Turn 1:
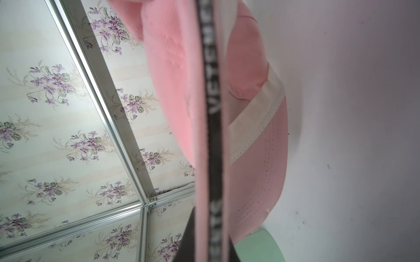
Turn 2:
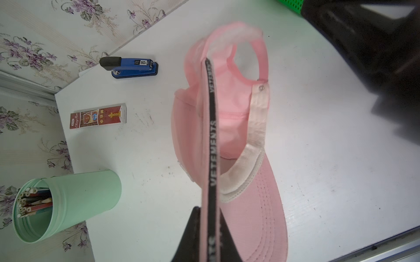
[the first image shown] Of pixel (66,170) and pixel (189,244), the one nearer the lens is pixel (189,244).
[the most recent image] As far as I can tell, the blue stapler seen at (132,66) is 40.7 centimeters from the camera.
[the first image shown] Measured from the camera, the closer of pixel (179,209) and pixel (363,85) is pixel (363,85).
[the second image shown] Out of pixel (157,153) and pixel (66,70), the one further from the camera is pixel (66,70).
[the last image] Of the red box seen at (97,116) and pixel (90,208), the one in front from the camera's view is pixel (90,208).
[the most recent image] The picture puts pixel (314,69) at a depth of 34.4 centimeters.
